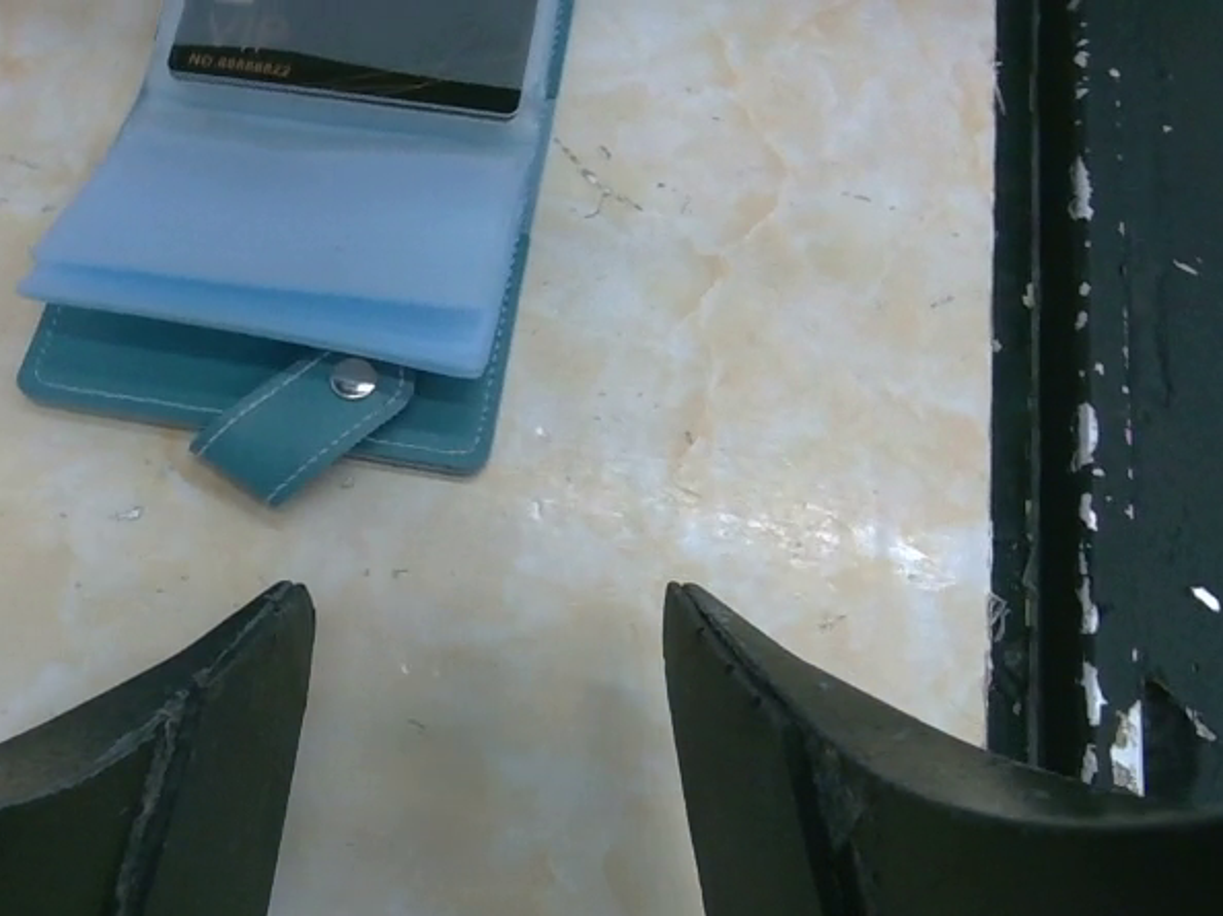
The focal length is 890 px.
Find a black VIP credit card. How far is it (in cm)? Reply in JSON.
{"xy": [423, 52], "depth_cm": 21.0}
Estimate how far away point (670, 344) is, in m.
0.199
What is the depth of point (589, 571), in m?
0.182
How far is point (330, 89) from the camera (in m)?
0.208
